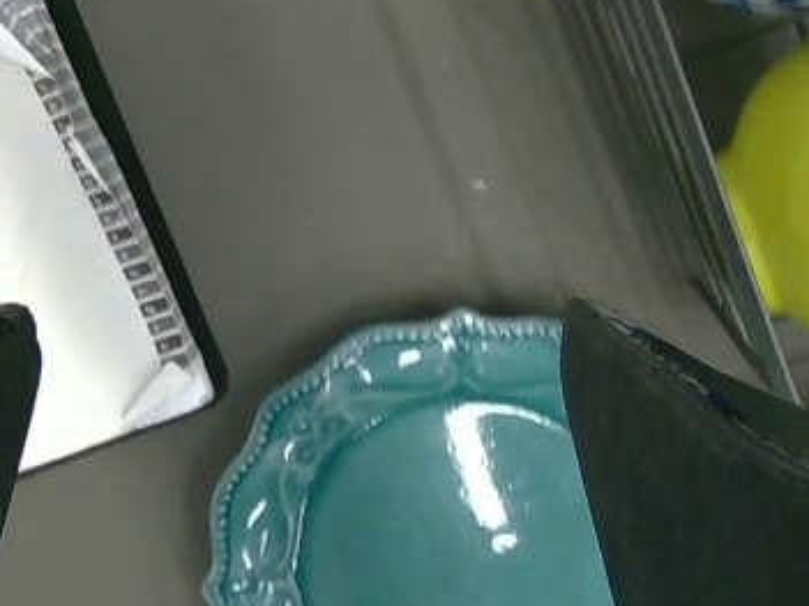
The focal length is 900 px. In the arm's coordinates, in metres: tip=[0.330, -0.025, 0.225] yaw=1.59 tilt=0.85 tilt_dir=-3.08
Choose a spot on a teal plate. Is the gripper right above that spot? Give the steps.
Teal plate: at (406, 588)
Spot straight below the gripper: (323, 244)
Error right in the image ≈ 0.033 m
Error up in the image ≈ -0.137 m
Image right, in the arm's axes = (cos(yaw), sin(yaw)) = (cos(1.59), sin(1.59)) = (-0.019, 1.000)
Image up, in the arm's axes = (-sin(yaw), cos(yaw)) = (-1.000, -0.019)
Move = error right × image right + error up × image up = 0.033 × (-0.019, 1.000) + (-0.137) × (-1.000, -0.019) = (0.136, 0.036) m
Goal = tip + move = (0.330, -0.025) + (0.136, 0.036) = (0.466, 0.011) m
Length of the move = √(0.136² + 0.036²) = 0.141 m
Lined up (within 0.02 m)? 0.141 ≥ 0.02, so no
